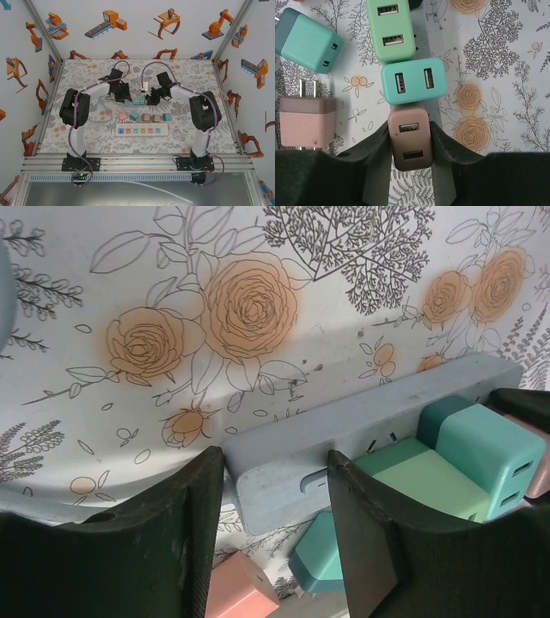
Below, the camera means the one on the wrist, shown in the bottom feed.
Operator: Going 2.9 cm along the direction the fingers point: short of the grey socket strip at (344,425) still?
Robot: nope
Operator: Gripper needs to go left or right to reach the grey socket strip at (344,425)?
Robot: Right, as far as I can tell.
